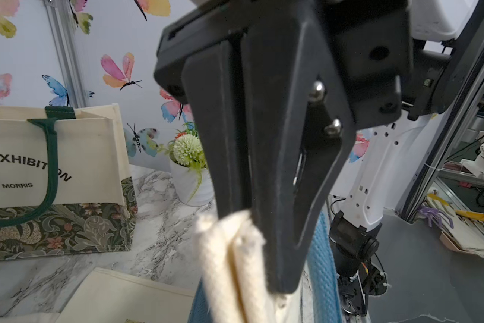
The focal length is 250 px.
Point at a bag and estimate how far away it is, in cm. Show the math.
Location: (38, 194)
Edge pixels: (21, 107), (21, 257)
Size in pixels = 257 − 107 = 150 px
Physical size ≈ 24.8 cm
Depth = focal length × physical size ÷ size in pixels = 250 × 24.8 ÷ 150 = 41.3 cm
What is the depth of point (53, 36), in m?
0.627
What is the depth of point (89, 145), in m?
0.403
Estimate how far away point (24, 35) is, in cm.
56.5
